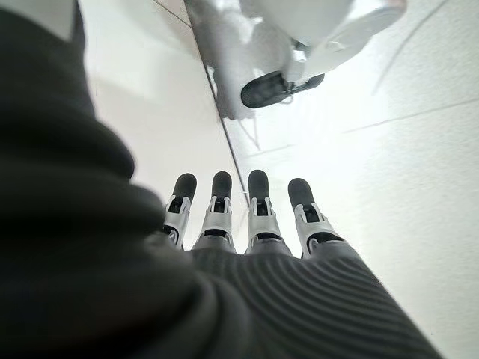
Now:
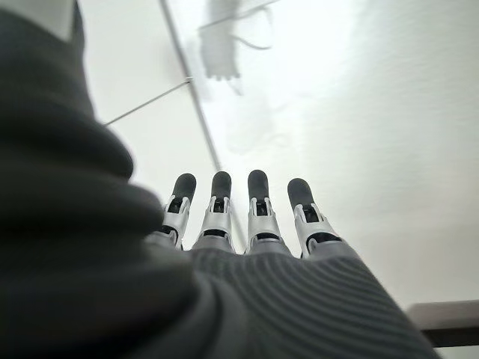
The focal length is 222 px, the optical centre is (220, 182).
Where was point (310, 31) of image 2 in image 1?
[369, 164]
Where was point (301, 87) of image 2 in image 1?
[361, 212]
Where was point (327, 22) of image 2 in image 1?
[387, 157]
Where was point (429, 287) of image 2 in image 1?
out of view
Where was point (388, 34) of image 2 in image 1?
[455, 170]
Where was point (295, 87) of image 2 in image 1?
[354, 211]
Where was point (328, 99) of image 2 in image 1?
[392, 225]
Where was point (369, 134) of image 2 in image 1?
[441, 262]
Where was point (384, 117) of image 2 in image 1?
[456, 246]
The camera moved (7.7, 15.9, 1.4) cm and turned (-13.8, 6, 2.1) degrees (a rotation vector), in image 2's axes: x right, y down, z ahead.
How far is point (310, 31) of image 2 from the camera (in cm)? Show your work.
In image 1: (369, 164)
Lens distortion: small
Without the rotation = (369, 164) rotated by (13.8, -6, -2.1) degrees = (342, 106)
Disparity in y = 106 - 31 = 75 px
Pixels from centre = 106 - 182 = -76 px
Depth = (focal length * move down - pixels from centre * move ahead) / disparity = (222 * 15.9 - (-76) * 1.4) / 75 = (3529.8 - (-106.4)) / 75 = 3636.2 / 75 = 48.5 cm
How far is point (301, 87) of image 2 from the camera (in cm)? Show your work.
In image 1: (361, 212)
Lens distortion: small
Without the rotation = (361, 212) rotated by (13.8, -6, -2.1) degrees = (330, 154)
Disparity in y = 154 - 87 = 67 px
Pixels from centre = 154 - 182 = -28 px
Depth = (focal length * move down - pixels from centre * move ahead) / disparity = (222 * 15.9 - (-28) * 1.4) / 67 = (3529.8 - (-39.2)) / 67 = 3569 / 67 = 53.3 cm
